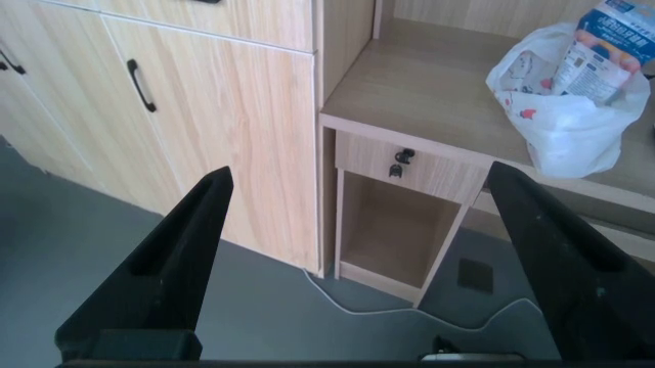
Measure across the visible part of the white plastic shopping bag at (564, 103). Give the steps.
Physical span ≈ 25.0 cm
Opposite edges: (502, 58), (619, 143)
Span in pixels = √((619 − 502)² + (143 − 58)²) = 145 px
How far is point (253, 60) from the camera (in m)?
0.59
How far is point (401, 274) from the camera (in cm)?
102.2
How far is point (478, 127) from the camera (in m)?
0.60
